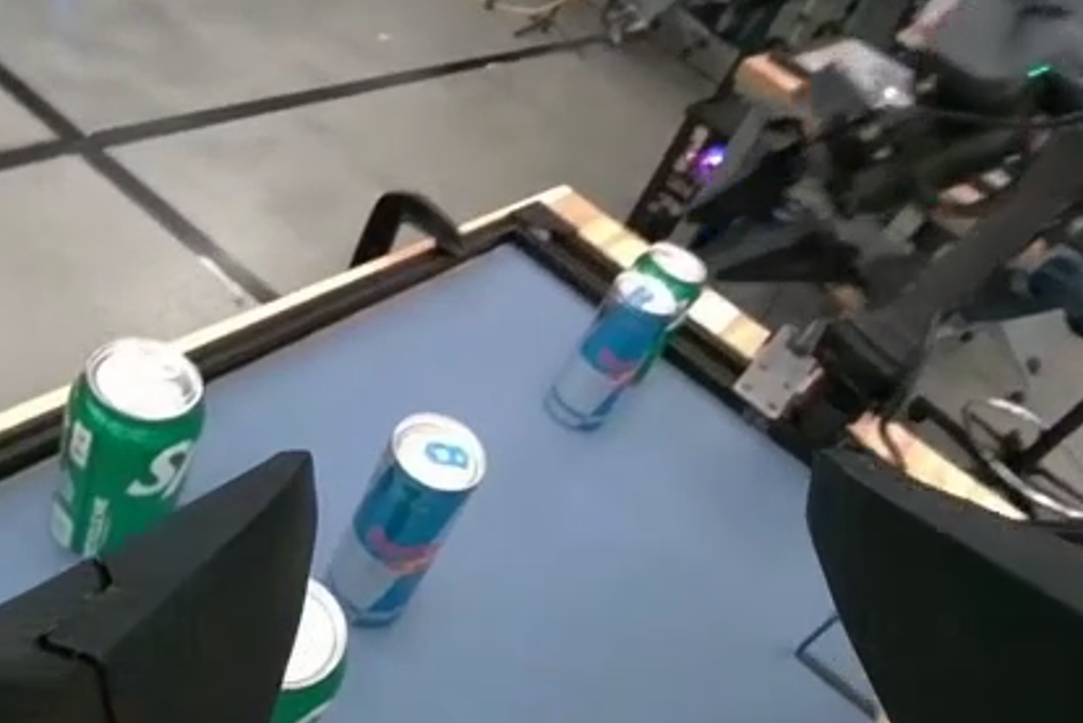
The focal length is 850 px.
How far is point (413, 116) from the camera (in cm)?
277.8
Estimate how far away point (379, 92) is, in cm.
279.6
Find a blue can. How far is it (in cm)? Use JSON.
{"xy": [429, 476], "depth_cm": 43.2}
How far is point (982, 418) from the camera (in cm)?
254.5
